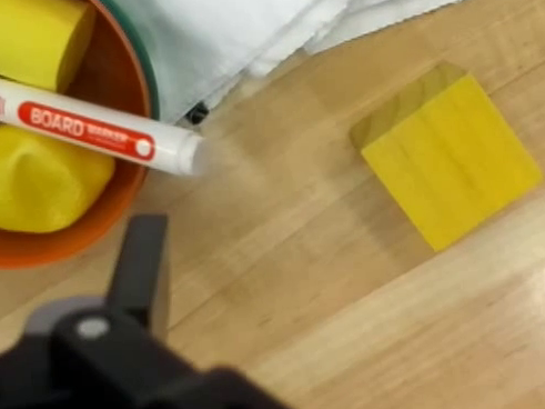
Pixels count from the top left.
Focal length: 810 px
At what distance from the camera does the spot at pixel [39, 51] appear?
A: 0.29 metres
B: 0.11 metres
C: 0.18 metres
A
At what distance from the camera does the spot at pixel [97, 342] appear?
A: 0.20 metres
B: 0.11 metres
B
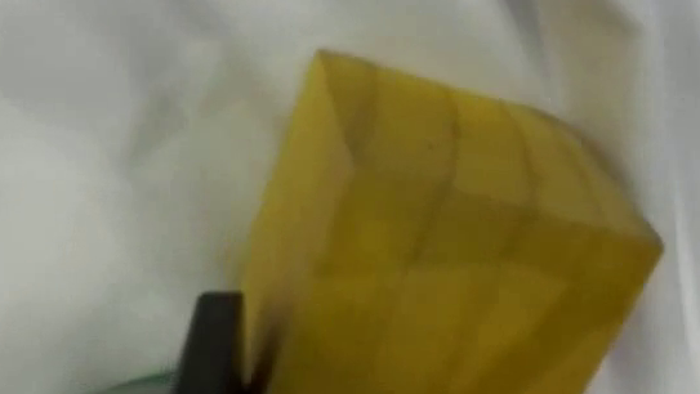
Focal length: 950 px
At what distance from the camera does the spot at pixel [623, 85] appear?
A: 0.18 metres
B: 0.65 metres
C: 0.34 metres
A
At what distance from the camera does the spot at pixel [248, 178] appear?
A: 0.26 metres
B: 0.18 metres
B
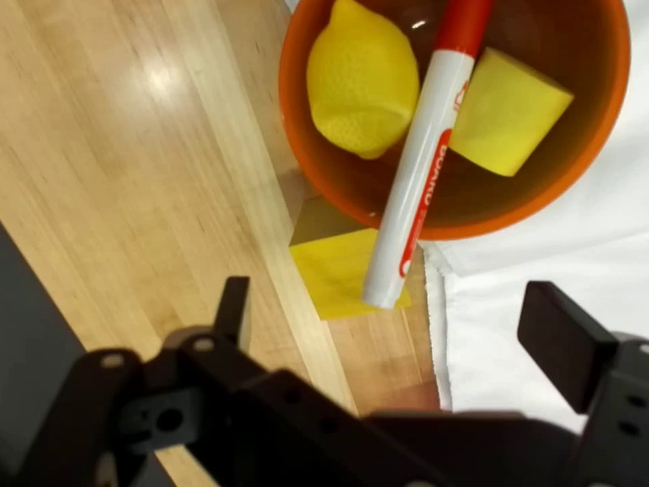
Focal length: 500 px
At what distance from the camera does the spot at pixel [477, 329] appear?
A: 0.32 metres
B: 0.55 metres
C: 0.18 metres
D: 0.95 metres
A
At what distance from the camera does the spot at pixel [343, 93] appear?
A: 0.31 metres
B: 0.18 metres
B
